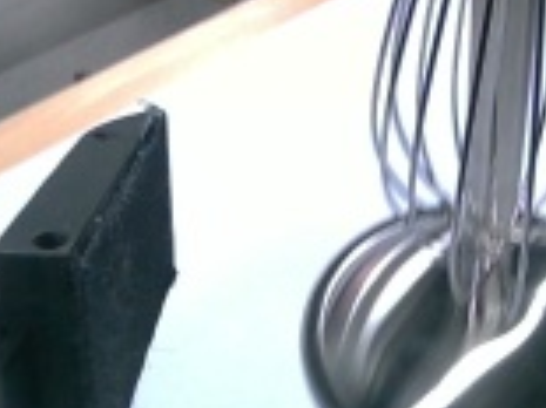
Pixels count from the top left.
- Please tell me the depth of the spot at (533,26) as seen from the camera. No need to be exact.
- 21 centimeters
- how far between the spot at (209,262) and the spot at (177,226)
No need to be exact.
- 3 centimeters
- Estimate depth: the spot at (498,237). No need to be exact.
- 27 centimeters
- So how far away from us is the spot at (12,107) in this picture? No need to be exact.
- 166 centimeters
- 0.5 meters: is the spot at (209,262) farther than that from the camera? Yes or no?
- no
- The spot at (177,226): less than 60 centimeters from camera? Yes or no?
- yes
